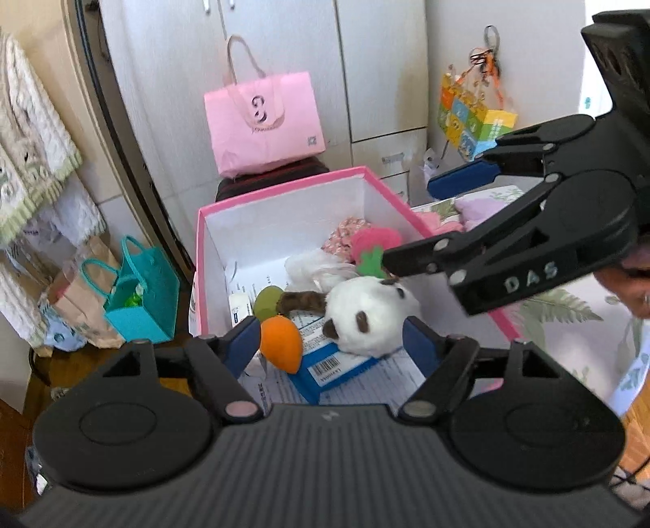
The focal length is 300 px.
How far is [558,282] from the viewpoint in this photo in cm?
8.1

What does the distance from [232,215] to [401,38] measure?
0.95 metres

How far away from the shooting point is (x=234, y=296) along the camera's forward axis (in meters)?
0.31

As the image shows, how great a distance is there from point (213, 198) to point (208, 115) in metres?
0.32

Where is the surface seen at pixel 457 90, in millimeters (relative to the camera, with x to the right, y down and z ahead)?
(381, -472, 745)

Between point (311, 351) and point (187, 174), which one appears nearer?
point (311, 351)

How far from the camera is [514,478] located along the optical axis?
0.03 meters

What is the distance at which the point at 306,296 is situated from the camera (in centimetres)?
30.1

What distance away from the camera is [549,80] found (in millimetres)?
499

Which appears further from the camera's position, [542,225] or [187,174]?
[187,174]

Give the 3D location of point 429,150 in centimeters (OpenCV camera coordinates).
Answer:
(40.9, -40.7, 113.7)

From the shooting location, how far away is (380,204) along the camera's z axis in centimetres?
34.5

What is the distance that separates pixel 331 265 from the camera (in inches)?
11.70

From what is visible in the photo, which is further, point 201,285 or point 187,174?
point 187,174

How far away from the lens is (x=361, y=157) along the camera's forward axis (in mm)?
1120

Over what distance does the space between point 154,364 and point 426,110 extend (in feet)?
4.09

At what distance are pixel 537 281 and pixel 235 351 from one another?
11.6 cm

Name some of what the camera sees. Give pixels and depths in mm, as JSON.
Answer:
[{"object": "floral bedspread", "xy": [568, 317], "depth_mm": 281}, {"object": "olive ball", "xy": [268, 299], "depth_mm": 306}, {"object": "blue carton", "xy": [333, 368], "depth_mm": 262}, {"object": "pink tote", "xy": [264, 122], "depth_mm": 792}, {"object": "orange carrot-shaped toy", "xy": [281, 343], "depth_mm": 246}, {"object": "pink box", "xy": [280, 191], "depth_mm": 344}]
